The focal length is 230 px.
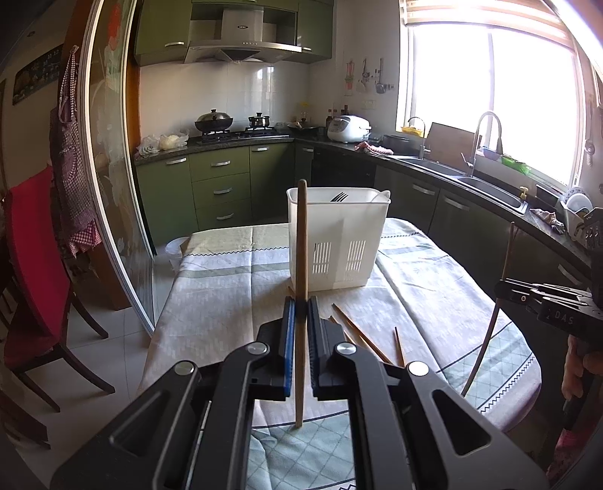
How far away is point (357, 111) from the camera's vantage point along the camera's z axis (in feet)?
5.726

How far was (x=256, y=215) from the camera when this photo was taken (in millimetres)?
1970

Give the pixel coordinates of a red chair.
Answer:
(34, 271)

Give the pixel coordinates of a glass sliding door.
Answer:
(109, 170)

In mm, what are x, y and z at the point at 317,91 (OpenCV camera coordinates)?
(177, -1601, 2000)

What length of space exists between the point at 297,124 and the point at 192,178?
97.3 centimetres

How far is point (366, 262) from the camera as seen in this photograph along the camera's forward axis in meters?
0.359

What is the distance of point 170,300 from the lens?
13.33 inches

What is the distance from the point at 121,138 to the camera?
985mm

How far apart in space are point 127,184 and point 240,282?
4.257ft

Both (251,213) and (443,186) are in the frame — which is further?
(251,213)

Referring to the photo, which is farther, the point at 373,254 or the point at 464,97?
the point at 464,97

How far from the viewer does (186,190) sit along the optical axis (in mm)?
1541

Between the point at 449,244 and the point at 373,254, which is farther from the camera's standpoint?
the point at 449,244

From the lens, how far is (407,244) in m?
0.519

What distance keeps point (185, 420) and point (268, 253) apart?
0.429 metres

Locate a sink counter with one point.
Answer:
(471, 181)

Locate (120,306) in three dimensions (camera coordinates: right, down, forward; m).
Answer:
(-1.139, 0.374, 1.108)

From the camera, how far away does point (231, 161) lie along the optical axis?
63.63 inches

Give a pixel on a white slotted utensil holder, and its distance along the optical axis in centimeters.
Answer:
[337, 241], 32.8 centimeters

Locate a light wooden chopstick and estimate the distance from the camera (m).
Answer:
(300, 241), 0.115 m

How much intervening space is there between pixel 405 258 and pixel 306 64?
8.089 ft
